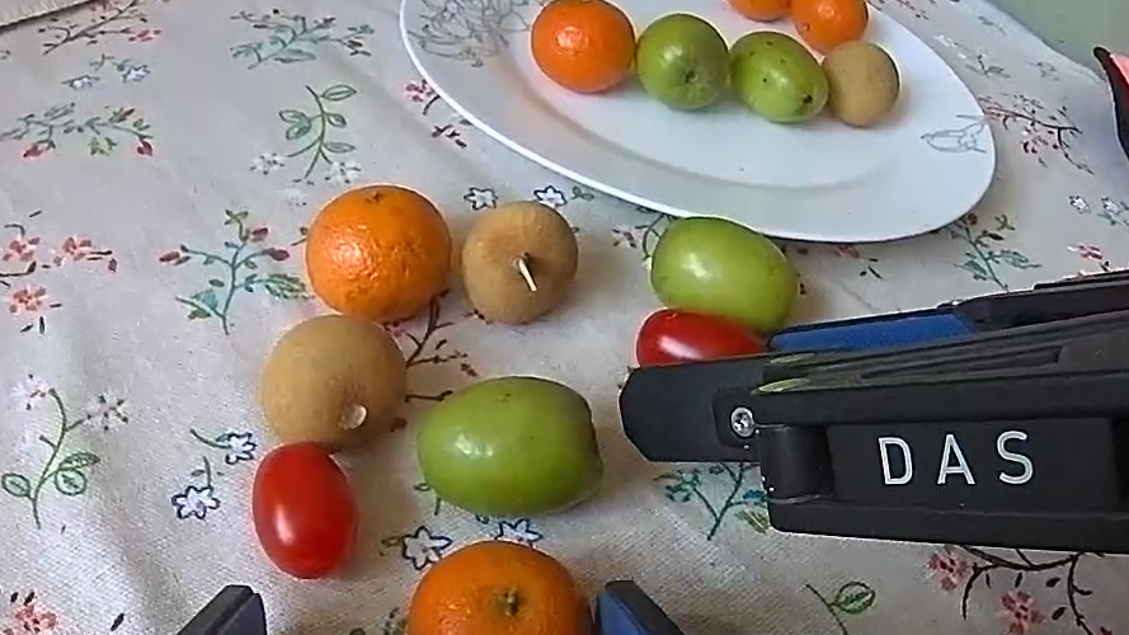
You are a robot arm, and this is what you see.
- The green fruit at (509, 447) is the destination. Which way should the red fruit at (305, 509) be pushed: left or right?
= right
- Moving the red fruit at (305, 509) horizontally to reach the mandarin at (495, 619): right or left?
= right
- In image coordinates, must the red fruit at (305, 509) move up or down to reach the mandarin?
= down
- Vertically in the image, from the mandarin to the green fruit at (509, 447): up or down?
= up
